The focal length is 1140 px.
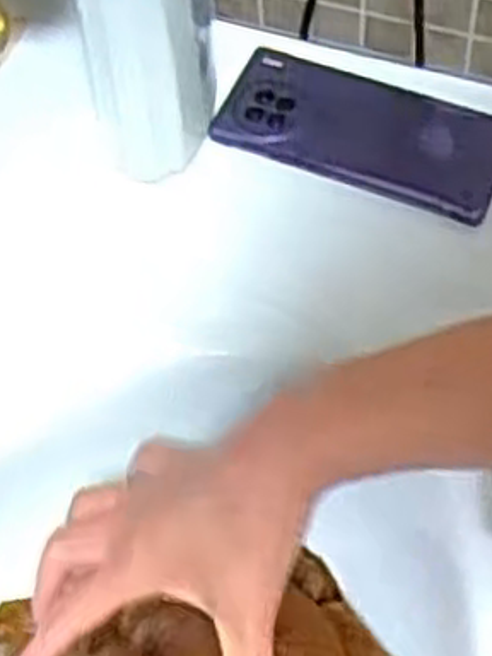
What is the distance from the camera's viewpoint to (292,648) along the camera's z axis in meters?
0.51

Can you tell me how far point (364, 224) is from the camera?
2.360 feet

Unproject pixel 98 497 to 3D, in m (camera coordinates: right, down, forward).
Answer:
(-0.065, 0.074, 0.515)

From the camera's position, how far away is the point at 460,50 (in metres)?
0.83

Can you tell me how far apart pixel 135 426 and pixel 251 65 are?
9.00 inches

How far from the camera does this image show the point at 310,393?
42.8 centimetres

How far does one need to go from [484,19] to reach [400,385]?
465 mm

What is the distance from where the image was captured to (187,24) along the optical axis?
23.48 inches

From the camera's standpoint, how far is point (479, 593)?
1.762 feet

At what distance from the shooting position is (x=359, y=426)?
42.6 centimetres

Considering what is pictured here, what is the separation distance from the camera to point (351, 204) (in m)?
0.71

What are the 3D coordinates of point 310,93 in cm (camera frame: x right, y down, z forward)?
(3.9, -14.2, 68.0)

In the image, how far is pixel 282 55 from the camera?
695 mm

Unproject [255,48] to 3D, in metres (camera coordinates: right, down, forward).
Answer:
(0.006, -0.174, 0.700)

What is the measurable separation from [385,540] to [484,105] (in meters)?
0.26
